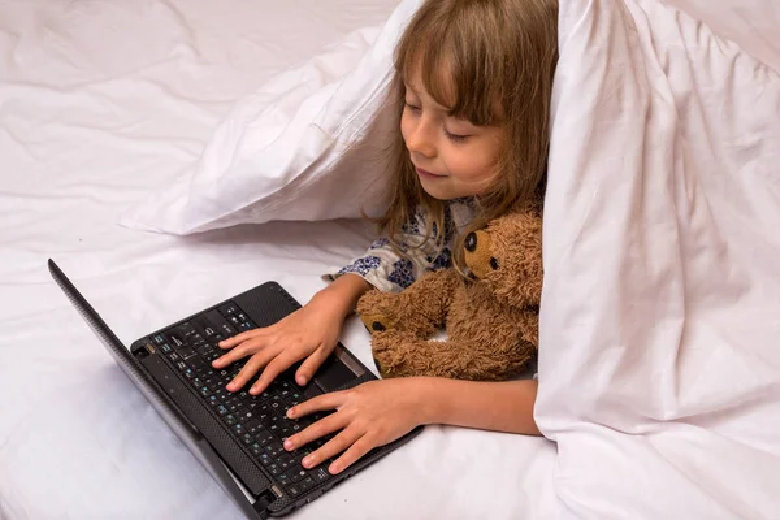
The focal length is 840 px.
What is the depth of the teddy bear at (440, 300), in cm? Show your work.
Edge pixels: (357, 303), (539, 303)
True span ≈ 21.3 cm
Span in pixels = 539 - 357 = 182 px
Depth = focal length * true span / span in pixels = 840 * 21.3 / 182 = 98.3 cm
